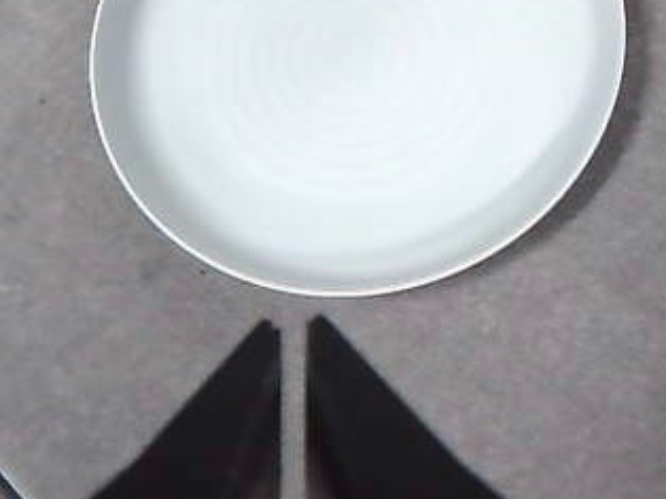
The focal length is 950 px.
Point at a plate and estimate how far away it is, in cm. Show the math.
Location: (359, 28)
Endpoints: (92, 50), (622, 50)
Size in the image = 622 - 92 = 530 px
Physical size ≈ 18.4 cm
Distance from the camera = focal length · physical size / size in the image = 950 · 18.4 / 530 = 33.0 cm
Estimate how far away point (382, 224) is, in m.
0.320
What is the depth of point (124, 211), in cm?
34.4
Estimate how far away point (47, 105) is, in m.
0.365
